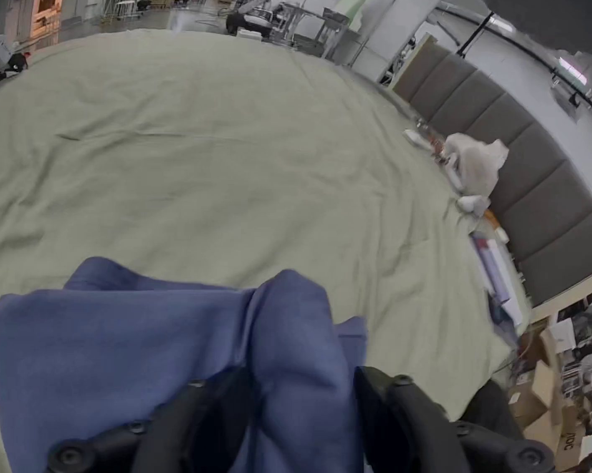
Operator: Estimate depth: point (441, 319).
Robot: 23.4cm
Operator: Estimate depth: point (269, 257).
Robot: 18.9cm
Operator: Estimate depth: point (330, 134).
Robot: 36.5cm
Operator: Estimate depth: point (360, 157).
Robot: 36.2cm
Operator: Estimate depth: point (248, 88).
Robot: 36.8cm
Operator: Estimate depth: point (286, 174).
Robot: 25.8cm
